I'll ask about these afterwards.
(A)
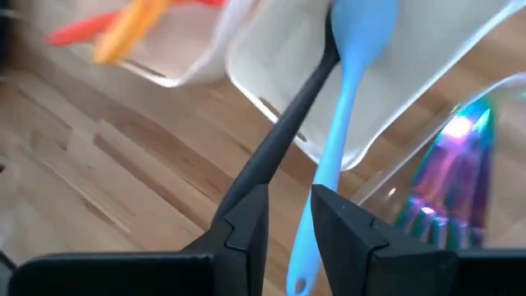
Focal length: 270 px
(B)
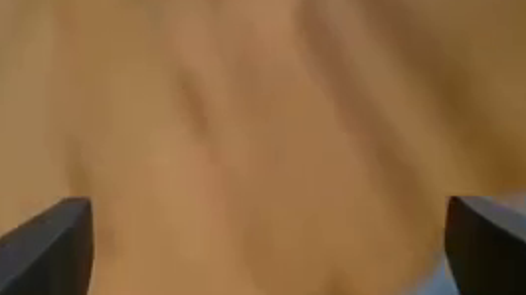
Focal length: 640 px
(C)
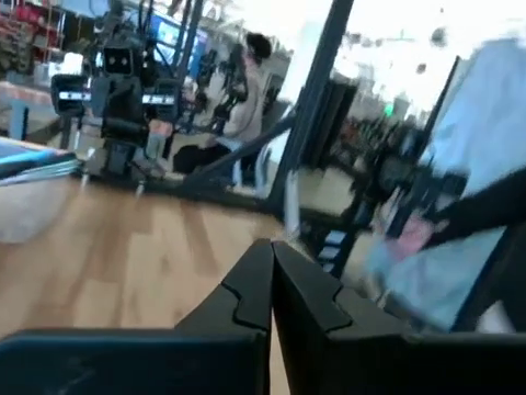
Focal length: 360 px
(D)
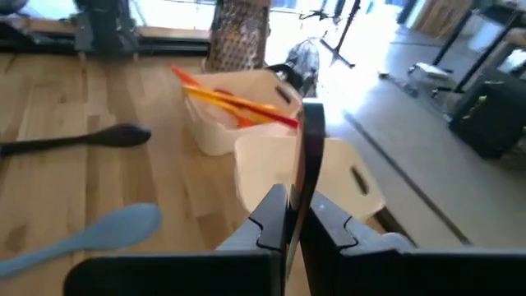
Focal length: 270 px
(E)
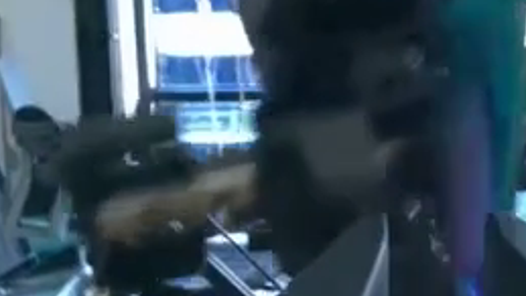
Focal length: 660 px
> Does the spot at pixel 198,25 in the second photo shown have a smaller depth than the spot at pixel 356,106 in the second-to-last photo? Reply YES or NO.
YES
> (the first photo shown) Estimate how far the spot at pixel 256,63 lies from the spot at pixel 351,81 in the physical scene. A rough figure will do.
Approximately 8 cm
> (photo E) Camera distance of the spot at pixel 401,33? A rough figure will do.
Approximately 20 cm
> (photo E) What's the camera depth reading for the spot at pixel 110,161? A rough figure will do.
Approximately 18 cm
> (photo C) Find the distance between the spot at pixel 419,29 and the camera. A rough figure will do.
Approximately 288 cm
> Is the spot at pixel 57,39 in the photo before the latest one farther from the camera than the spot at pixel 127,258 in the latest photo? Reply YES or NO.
YES
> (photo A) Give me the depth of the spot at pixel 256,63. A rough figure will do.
Approximately 22 cm
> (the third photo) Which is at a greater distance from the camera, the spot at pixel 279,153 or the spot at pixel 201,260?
The spot at pixel 279,153
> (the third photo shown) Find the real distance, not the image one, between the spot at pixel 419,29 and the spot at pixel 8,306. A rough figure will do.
Approximately 328 cm
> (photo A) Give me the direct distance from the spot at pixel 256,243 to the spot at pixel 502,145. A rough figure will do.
Approximately 27 cm
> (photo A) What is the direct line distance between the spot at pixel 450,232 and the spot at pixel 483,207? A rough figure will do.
Approximately 4 cm
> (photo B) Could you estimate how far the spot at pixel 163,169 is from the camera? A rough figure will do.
Approximately 47 cm
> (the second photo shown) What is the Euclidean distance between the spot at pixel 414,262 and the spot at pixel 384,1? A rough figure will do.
Approximately 20 cm
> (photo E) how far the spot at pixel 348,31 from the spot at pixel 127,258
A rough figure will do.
Approximately 9 cm
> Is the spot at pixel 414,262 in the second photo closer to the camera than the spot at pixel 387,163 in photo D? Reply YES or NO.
YES
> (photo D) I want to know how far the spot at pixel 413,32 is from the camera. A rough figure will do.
Approximately 490 cm
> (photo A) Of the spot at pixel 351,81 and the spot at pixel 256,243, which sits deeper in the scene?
The spot at pixel 351,81
